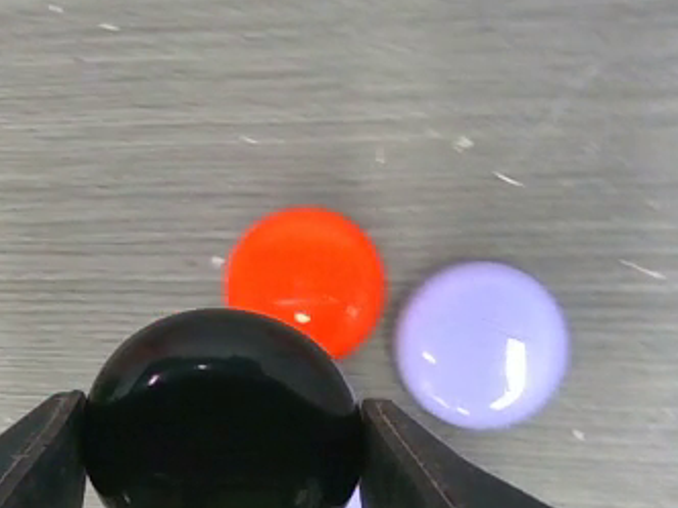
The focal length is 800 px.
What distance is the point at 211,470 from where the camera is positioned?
0.125 meters

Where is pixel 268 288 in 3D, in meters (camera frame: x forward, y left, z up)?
(0.239, 0.021, -0.010)

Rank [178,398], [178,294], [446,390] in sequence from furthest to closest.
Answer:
[178,294]
[446,390]
[178,398]

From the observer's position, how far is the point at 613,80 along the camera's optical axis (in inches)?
10.29

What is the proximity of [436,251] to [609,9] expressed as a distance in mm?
91

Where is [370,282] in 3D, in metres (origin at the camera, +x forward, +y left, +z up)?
(0.240, -0.009, -0.009)

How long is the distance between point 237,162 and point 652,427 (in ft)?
0.498

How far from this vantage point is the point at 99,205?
26.8 cm

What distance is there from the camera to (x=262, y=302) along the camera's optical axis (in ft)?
0.785

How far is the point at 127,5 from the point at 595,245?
0.173 meters

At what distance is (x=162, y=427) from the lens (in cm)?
12.4

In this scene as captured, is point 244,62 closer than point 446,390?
No

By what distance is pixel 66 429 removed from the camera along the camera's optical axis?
0.126m

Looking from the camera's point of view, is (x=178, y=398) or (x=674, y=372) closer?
(x=178, y=398)

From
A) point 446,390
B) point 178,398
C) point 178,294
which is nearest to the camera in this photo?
point 178,398

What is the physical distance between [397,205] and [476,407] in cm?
6.9

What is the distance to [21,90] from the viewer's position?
10.82 inches

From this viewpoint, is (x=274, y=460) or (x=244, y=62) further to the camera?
(x=244, y=62)

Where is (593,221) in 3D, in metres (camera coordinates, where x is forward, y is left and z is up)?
(0.256, -0.076, 0.009)

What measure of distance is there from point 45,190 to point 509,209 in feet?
0.504

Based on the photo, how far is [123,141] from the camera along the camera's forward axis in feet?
0.886

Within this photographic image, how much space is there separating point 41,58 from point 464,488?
0.235m

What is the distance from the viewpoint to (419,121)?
26.4 cm
